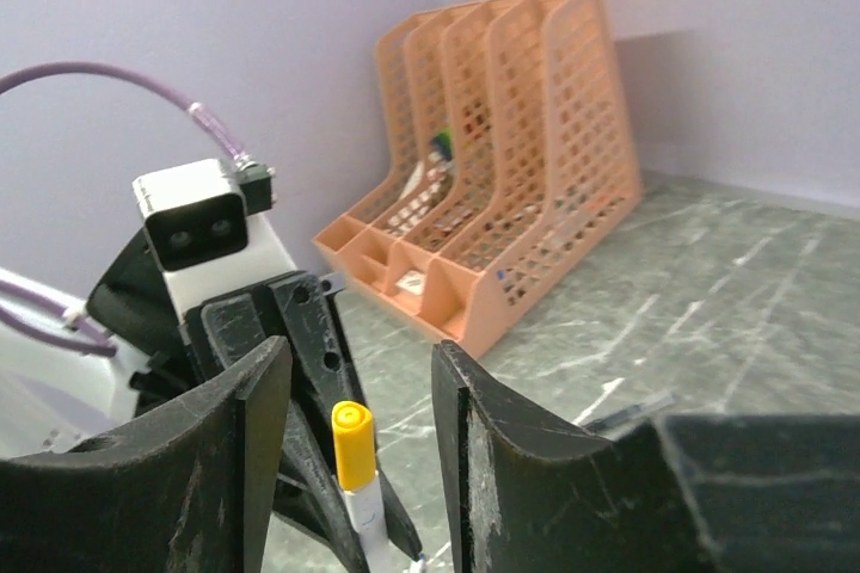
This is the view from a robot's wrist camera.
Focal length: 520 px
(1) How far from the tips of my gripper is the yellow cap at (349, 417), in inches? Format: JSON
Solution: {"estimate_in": 0.9}
